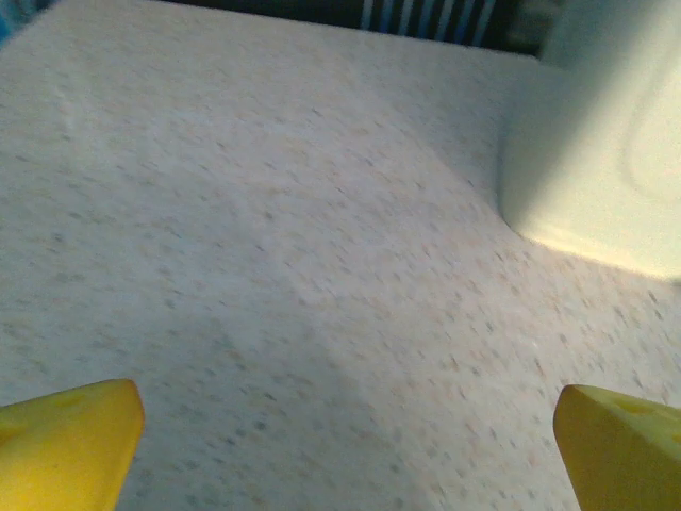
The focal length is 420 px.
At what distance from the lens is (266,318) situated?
0.189 meters

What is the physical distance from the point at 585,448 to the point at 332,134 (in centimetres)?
23.8

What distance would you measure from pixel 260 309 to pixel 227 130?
139 mm

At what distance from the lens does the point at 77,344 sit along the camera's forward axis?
172mm

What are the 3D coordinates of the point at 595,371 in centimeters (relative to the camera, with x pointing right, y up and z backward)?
(11.8, -5.4, -19.0)

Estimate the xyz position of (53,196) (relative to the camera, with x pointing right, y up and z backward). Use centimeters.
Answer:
(-15.5, 3.2, -22.1)

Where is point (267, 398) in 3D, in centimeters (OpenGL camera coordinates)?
(-2.9, -5.8, -16.7)

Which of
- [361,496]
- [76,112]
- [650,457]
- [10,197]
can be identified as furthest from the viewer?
[76,112]

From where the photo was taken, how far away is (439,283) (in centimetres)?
21.2

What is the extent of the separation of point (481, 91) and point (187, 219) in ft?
0.847

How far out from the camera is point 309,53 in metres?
0.347

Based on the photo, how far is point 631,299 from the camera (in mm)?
219

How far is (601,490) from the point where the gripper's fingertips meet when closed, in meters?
0.051

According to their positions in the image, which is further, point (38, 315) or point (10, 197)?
point (10, 197)

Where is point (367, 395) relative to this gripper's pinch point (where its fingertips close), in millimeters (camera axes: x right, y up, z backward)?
(10, -24, -79)

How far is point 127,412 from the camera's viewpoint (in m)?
0.089

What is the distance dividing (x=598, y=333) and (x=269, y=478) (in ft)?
0.551

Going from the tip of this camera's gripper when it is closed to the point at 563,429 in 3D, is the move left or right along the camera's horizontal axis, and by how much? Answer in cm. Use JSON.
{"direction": "right", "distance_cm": 4.7}

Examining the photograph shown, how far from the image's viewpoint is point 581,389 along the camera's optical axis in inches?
3.32

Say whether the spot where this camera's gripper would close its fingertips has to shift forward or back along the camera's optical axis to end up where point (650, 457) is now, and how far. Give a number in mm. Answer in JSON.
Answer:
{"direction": "back", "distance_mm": 28}

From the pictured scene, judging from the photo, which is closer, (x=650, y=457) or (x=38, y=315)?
(x=650, y=457)

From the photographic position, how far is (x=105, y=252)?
0.662ft

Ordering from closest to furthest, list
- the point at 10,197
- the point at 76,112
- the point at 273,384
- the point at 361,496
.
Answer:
the point at 361,496
the point at 273,384
the point at 10,197
the point at 76,112

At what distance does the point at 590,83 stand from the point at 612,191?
0.052 meters

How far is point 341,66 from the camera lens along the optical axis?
339mm

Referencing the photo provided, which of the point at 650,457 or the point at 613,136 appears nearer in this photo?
the point at 650,457

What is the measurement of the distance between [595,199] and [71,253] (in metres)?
0.256
